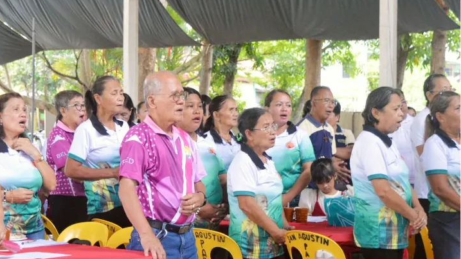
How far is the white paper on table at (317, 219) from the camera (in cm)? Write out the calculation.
Edges: (307, 219), (327, 219)
True size ~ 13.8 cm
Size in pixels = 327 - 307 = 20 px
Focal length ~ 710 px
Distance = focal length * true size / size in pixels = 710 * 13.8 / 20 = 489.9 cm
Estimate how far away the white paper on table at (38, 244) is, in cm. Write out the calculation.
Edges: (10, 240), (65, 243)
True size ~ 27.8 cm
Size in pixels = sqrt((65 - 10)**2 + (243 - 240)**2) = 55 px
Distance = focal length * true size / size in pixels = 710 * 27.8 / 55 = 358.9 cm
